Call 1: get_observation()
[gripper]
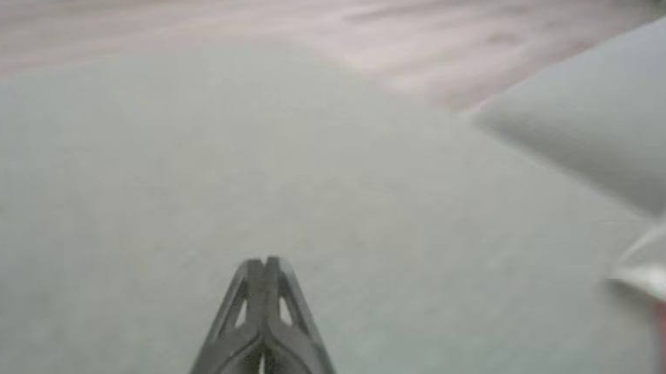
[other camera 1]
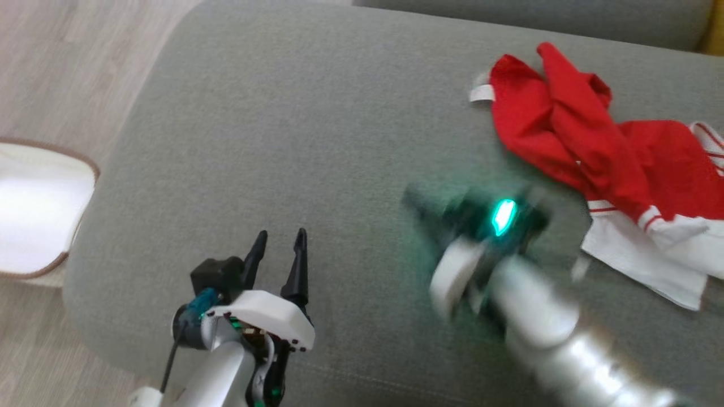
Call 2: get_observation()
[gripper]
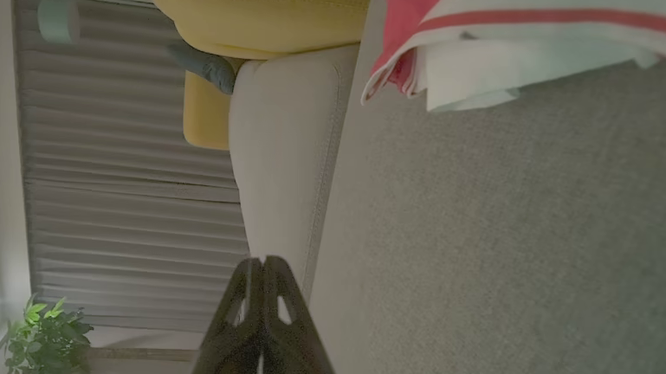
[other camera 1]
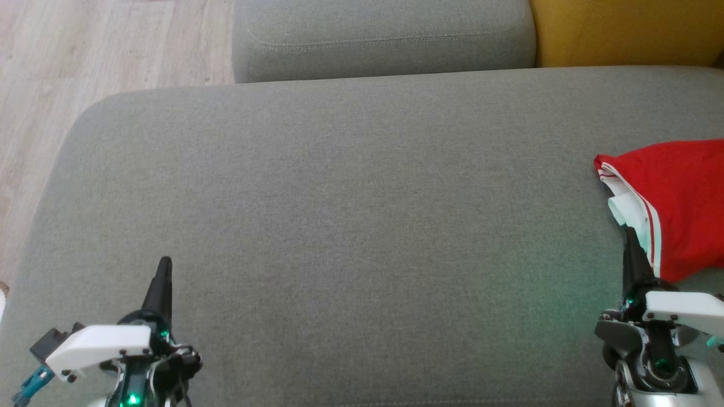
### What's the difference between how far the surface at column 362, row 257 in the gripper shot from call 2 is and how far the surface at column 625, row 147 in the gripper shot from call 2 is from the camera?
Roughly 16.2 cm

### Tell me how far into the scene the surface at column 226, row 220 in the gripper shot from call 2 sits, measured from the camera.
Roughly 393.3 cm

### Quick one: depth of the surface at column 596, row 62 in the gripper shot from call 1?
Roughly 60.8 cm

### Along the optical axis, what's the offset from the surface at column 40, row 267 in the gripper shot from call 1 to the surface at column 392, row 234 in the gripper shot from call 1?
Roughly 5.1 cm

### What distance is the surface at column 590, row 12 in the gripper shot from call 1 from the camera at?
Roughly 254.8 cm

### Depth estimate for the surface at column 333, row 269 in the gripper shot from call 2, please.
Roughly 37.0 cm

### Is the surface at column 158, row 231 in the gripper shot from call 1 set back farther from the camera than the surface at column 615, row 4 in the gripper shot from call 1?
No

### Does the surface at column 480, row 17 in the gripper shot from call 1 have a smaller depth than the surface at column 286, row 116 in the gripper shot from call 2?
No

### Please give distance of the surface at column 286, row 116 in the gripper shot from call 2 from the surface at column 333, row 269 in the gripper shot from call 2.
Roughly 48.6 cm

